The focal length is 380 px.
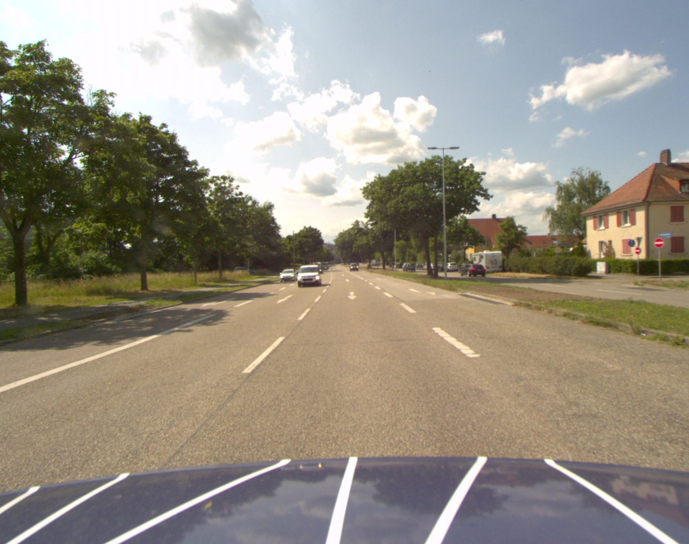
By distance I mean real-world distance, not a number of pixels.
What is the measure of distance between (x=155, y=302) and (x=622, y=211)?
131 feet

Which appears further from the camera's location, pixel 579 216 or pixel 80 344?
pixel 579 216

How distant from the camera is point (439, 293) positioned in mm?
19574

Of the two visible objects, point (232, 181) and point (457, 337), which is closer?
point (457, 337)

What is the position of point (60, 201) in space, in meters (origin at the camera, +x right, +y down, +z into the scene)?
(-13.24, -3.29, 18.14)

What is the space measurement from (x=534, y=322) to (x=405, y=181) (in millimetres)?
23229

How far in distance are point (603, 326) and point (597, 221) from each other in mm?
38422

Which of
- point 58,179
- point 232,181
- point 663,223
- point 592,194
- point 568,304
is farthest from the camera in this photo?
point 592,194

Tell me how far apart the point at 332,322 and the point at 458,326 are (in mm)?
3759

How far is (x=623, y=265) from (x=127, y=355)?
1431 inches

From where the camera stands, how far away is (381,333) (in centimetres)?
935

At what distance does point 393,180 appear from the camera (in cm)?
3190

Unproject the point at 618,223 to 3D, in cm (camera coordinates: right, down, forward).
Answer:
(2661, -473, 3613)

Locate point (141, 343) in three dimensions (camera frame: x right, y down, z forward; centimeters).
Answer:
(-508, 180, 976)

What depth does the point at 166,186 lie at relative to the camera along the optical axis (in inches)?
1167

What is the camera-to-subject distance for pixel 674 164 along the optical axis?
1410 inches

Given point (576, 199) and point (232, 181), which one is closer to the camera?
point (232, 181)

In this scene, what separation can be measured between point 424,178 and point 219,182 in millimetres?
27300

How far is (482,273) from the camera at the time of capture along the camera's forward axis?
39210 mm

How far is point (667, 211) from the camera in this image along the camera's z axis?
32400 millimetres

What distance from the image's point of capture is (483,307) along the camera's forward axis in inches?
513

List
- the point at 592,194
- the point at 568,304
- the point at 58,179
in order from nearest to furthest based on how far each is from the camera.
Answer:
the point at 568,304
the point at 58,179
the point at 592,194

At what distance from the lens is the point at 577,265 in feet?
101
